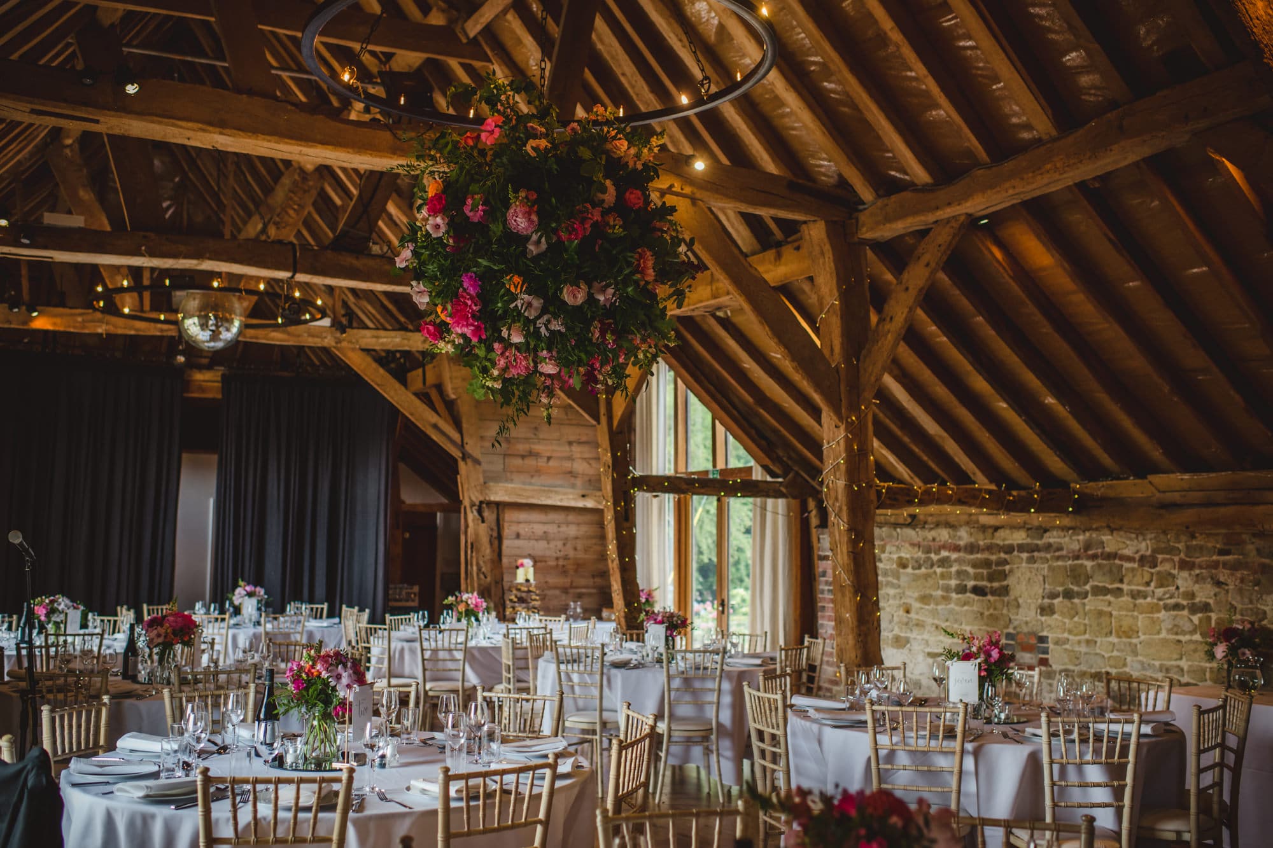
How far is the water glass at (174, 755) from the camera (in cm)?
356.8
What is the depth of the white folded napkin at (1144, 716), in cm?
492.2
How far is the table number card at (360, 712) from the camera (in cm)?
369.3
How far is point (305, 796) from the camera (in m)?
3.24
